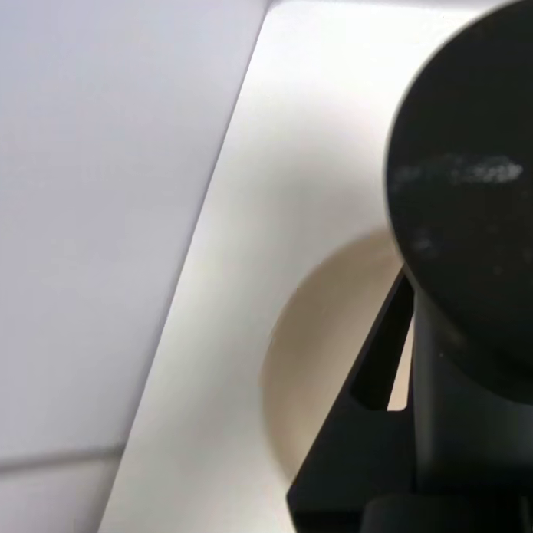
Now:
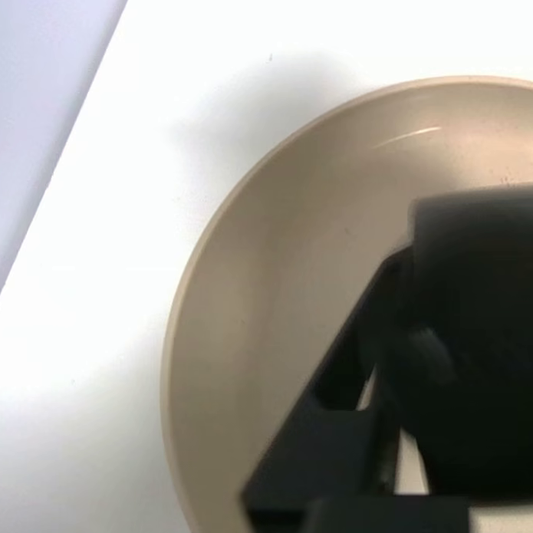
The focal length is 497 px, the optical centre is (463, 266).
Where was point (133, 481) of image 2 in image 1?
[241, 471]
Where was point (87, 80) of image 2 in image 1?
[190, 229]
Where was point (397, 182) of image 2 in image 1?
[384, 279]
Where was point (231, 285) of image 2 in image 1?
[293, 349]
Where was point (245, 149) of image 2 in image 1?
[291, 265]
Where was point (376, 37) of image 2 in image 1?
[365, 189]
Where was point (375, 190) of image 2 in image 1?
[371, 285]
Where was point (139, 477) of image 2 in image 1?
[244, 468]
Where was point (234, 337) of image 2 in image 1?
[296, 379]
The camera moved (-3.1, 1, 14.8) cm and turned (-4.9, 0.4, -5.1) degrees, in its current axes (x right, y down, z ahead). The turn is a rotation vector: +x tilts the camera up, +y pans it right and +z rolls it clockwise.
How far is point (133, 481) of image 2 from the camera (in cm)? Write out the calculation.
Match in image 1: (241, 471)
Lens distortion: small
Without the rotation = (241, 471) rotated by (4.9, -0.4, 5.1) degrees = (228, 404)
Parallax in x = 228 - 133 = 95 px
Pixels from centre = 228 - 463 = -235 px
Depth = (focal length · move right - pixels from centre · move ahead) / parallax = (497 · (-3.1) - (-235) · 14.8) / 95 = (-1540.7 - (-3478)) / 95 = 1937.3 / 95 = 20.4 cm
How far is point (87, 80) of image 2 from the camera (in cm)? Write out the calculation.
Match in image 1: (190, 229)
Lens distortion: too large to triangulate
Depth by eye ≈ 24.3 cm
